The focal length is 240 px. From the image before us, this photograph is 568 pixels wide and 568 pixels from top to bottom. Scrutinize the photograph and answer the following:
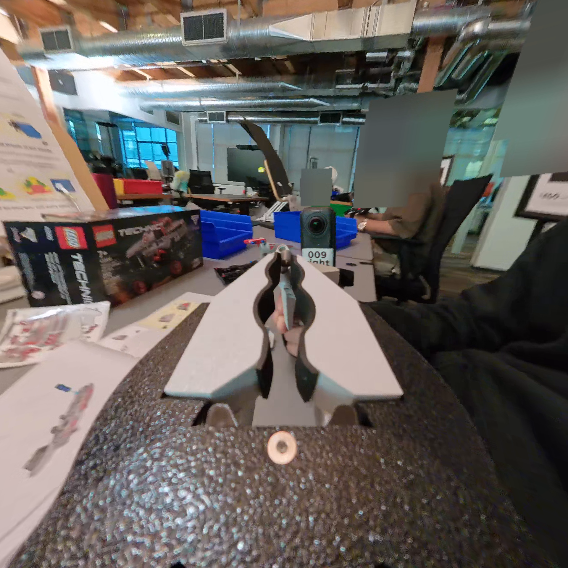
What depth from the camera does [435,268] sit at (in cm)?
119.0

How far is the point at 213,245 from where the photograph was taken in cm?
65.4

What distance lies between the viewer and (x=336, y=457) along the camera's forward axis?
49mm

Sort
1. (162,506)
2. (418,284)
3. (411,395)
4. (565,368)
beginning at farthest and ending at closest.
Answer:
(418,284), (565,368), (411,395), (162,506)

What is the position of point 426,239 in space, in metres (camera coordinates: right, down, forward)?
(0.684, -0.212, 1.144)

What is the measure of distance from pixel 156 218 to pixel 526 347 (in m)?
0.560

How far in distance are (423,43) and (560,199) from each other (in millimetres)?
4277

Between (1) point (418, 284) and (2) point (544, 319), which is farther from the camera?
(1) point (418, 284)

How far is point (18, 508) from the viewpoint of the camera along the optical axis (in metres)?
0.153

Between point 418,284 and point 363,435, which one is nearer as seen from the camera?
point 363,435

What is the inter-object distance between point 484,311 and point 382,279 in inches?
37.86

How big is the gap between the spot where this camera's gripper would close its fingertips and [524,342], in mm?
299

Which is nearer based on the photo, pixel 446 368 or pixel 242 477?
pixel 242 477

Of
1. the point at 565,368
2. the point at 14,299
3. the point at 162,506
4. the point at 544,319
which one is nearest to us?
the point at 162,506

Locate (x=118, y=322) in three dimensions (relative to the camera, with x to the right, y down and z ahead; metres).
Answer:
(-0.246, 0.057, 0.354)

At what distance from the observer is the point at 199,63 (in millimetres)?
4511

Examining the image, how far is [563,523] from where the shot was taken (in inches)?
5.66

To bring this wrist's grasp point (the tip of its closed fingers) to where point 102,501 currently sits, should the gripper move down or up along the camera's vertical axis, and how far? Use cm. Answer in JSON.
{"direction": "down", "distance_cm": 5.4}

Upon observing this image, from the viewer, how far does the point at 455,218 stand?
3.682 feet

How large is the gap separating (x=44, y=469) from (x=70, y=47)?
6.167m

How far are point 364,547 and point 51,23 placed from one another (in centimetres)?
734.3

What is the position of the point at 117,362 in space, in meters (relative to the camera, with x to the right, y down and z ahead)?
(-0.173, 0.082, 0.247)

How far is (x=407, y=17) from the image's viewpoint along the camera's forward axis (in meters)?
2.644

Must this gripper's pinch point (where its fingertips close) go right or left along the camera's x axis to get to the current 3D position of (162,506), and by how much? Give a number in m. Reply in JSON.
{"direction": "left", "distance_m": 0.022}

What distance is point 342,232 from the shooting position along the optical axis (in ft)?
3.317

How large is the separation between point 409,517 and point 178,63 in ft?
21.685

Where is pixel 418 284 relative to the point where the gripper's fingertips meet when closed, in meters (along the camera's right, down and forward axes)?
(0.711, 0.018, 1.111)
